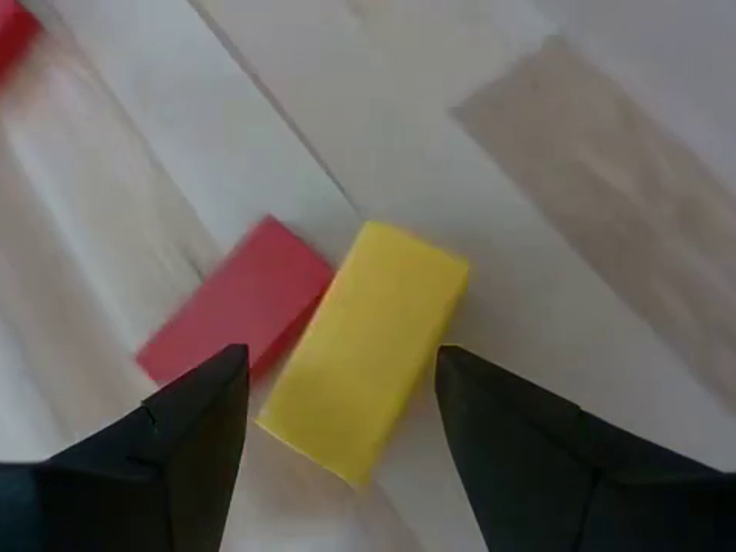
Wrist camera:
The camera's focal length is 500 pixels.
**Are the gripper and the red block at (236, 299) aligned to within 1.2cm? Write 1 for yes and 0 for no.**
0

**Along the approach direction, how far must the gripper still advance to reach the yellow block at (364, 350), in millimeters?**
11mm.

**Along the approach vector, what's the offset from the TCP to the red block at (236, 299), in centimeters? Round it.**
That'd be 4cm.

